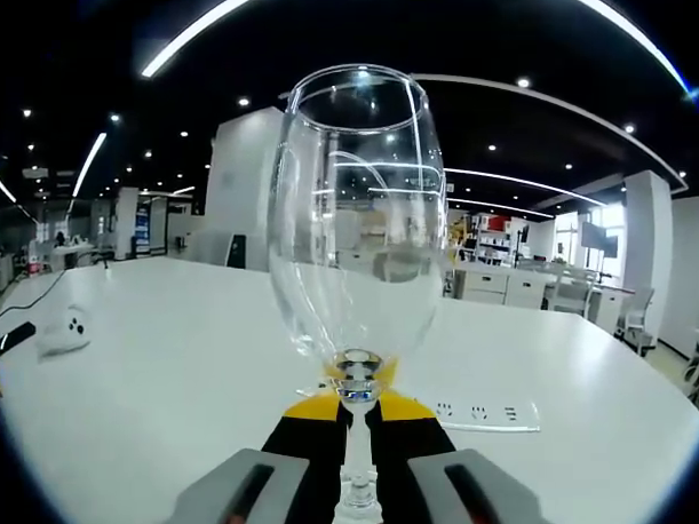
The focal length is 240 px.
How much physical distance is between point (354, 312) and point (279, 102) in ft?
10.335

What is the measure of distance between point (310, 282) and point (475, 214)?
220.72 inches

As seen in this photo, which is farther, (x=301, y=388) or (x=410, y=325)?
(x=301, y=388)

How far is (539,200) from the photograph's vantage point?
4.341 m

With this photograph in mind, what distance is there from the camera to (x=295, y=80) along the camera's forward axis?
2143mm

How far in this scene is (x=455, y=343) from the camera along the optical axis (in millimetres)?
433

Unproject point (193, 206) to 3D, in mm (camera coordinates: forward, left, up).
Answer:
(2782, 2142, 793)

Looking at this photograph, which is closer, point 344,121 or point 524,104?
point 344,121

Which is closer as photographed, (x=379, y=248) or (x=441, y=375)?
(x=379, y=248)

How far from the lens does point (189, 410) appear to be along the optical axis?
0.618ft

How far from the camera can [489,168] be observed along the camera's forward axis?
3987mm

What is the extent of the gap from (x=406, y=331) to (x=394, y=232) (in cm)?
3.5

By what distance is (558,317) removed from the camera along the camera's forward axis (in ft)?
1.951

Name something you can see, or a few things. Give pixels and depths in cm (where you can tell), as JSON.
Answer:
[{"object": "stemmed glass", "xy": [356, 214]}, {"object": "flat white power strip", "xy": [468, 412], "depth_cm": 22.4}]

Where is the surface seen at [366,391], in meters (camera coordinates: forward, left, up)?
(0.083, -0.006, -0.050)

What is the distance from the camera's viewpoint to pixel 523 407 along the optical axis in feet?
0.692

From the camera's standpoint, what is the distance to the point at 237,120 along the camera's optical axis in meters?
2.392

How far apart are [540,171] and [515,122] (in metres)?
1.615
